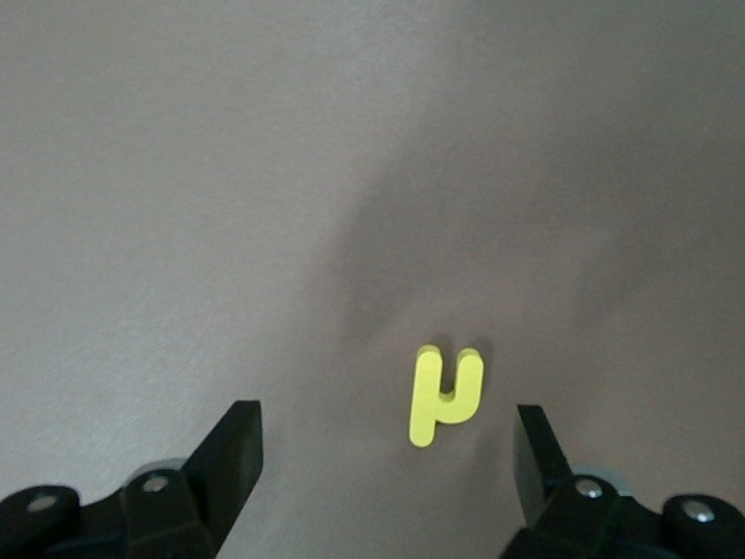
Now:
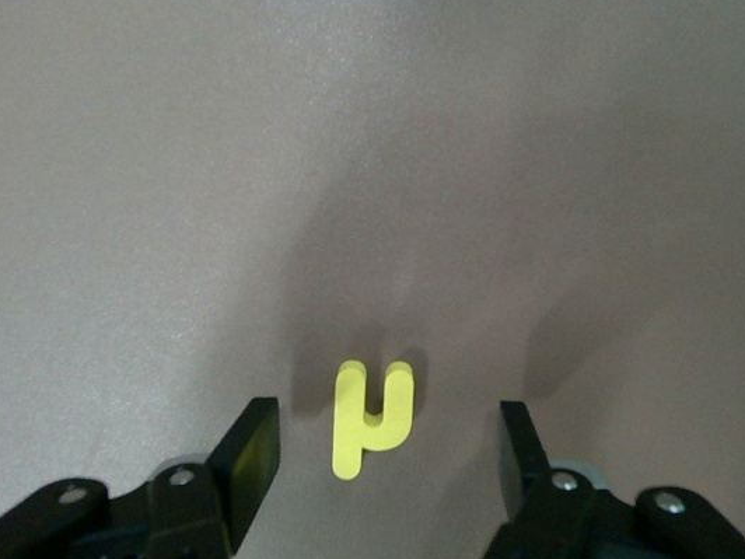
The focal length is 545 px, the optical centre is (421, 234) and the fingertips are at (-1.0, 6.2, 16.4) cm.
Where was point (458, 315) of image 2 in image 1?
[520, 311]
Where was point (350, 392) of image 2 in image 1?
[428, 373]
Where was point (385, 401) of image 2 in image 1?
[457, 381]
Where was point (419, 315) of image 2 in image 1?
[482, 309]
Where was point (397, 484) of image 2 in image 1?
[462, 453]
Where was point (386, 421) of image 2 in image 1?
[457, 398]
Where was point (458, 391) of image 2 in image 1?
[518, 377]
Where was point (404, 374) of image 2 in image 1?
[475, 359]
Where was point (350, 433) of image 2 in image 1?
[426, 408]
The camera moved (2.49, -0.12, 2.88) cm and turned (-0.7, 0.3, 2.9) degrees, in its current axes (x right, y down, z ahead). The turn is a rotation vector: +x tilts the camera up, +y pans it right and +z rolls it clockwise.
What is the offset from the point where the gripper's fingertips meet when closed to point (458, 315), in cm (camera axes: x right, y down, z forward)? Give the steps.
Same point in image 1: (520, 311)
Lens distortion: small
Without the rotation = (520, 311) rotated by (0.7, -0.3, -2.9) degrees = (520, 299)
Disparity in x = 520 - 458 = 62 px
Pixels from centre = 520 - 421 = 99 px
Depth = (focal length * move right - pixels from centre * move ahead) / disparity = (545 * 2.49 - 99 * 2.88) / 62 = (1357.05 - 285.12) / 62 = 1071.93 / 62 = 17.3 cm
Right of the camera = (x - centre x) * depth / focal length = (458 - 421) * 17.3 / 545 = 1.2 cm
Down from the camera = (y - centre y) * depth / focal length = (315 - 234) * 17.3 / 545 = 2.6 cm
Offset = (right, down, depth) - fingertips = (1.2, 2.6, 17.3) - (-1.0, 6.2, 16.4) = (2.2, -3.6, 0.9) cm
Between the fingers? no
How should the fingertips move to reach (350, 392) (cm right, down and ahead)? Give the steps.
Same point in image 1: (428, 373)
Lens distortion: small
Without the rotation = (428, 373) rotated by (0.7, -0.3, -2.9) degrees = (432, 365)
Disparity in x = 432 - 350 = 82 px
Pixels from centre = 432 - 421 = 11 px
Depth = (focal length * move right - pixels from centre * move ahead) / disparity = (545 * 2.49 - 11 * 2.88) / 82 = (1357.05 - 31.68) / 82 = 1325.37 / 82 = 16.2 cm
Right of the camera = (x - centre x) * depth / focal length = (350 - 421) * 16.2 / 545 = -2.1 cm
Down from the camera = (y - centre y) * depth / focal length = (392 - 234) * 16.2 / 545 = 4.7 cm
Offset = (right, down, depth) - fingertips = (-2.1, 4.7, 16.2) - (-1.0, 6.2, 16.4) = (-1.1, -1.5, -0.2) cm
Between the fingers? maybe
